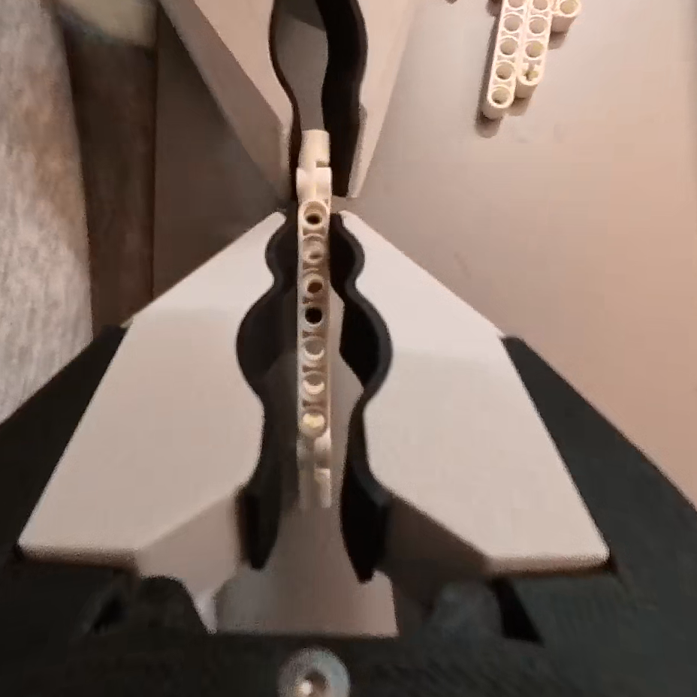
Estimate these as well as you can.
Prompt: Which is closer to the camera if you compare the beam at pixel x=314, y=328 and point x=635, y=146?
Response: the beam at pixel x=314, y=328

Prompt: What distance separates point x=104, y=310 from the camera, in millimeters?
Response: 176 mm

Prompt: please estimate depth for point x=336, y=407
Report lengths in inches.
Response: 6.8 in

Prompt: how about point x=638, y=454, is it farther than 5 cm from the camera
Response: yes

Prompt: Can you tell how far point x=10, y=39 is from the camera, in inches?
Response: 6.1 in

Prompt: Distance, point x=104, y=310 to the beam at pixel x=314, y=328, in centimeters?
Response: 7.9 cm

